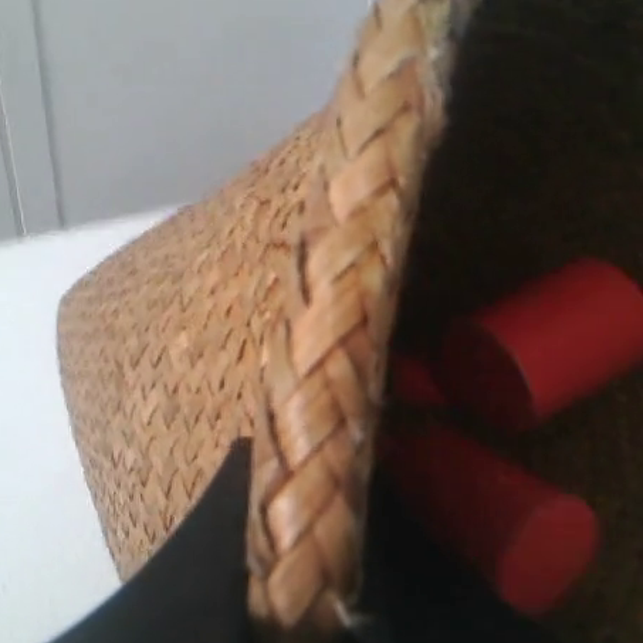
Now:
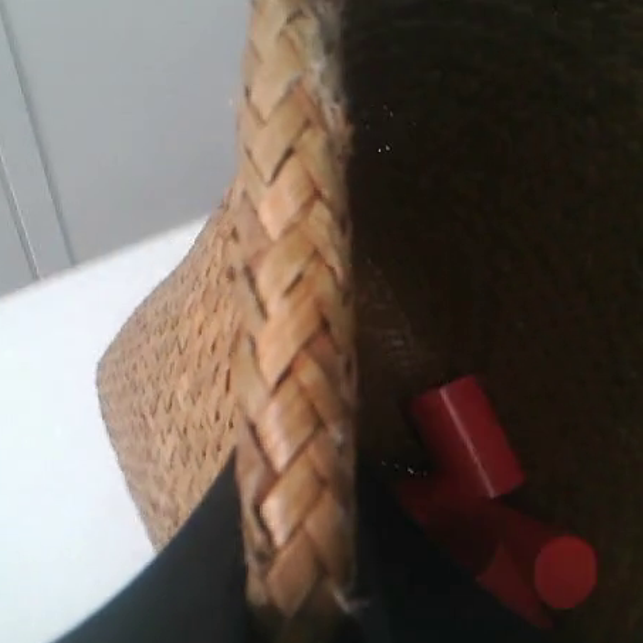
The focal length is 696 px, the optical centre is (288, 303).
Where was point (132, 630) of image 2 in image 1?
on the gripper
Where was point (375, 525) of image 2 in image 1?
on the gripper
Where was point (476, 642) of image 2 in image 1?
on the gripper
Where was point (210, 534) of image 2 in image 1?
on the gripper
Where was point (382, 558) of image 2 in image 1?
on the gripper
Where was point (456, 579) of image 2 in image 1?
on the gripper
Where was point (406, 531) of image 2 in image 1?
on the gripper
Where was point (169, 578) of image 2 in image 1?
on the gripper
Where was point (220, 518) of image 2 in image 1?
on the gripper
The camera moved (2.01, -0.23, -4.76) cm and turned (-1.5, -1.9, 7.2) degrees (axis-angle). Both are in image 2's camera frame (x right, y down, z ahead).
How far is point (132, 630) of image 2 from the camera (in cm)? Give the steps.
Same point in image 1: it moves with the camera, so can't triangulate
Depth by eye ≈ 6.7 cm
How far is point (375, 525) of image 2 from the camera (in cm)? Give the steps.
Same point in image 1: it moves with the camera, so can't triangulate
Depth by eye ≈ 8.6 cm
